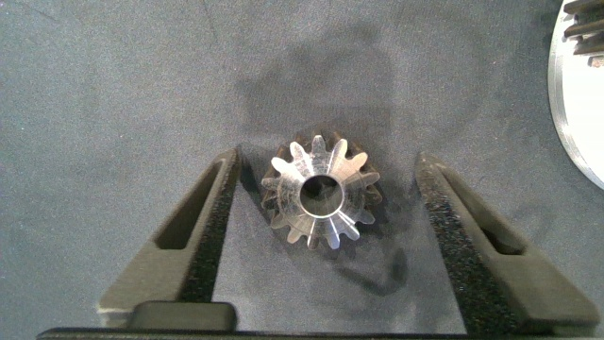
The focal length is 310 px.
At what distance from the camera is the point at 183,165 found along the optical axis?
0.431 ft

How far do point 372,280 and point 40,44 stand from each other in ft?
0.56

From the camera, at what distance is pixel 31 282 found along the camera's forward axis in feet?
0.48

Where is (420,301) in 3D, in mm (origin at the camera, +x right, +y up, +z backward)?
(57, -63, -145)

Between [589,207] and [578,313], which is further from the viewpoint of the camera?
[589,207]

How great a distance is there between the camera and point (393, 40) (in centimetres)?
11.8

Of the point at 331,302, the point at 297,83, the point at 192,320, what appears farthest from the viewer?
the point at 331,302

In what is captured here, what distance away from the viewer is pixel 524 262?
0.07 metres

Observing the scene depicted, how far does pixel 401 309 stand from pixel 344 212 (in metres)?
0.07

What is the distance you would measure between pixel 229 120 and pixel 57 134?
7.5 cm

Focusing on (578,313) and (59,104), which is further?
(59,104)

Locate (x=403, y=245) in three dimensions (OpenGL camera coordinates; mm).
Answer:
(46, -34, -139)

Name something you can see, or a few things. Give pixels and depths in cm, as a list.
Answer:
- smaller gear [294, 200]: 10.6 cm

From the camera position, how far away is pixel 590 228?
0.444ft

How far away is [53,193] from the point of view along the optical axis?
0.444ft

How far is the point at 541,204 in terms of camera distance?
0.13 meters

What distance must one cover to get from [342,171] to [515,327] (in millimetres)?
61

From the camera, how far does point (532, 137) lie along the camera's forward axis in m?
0.13
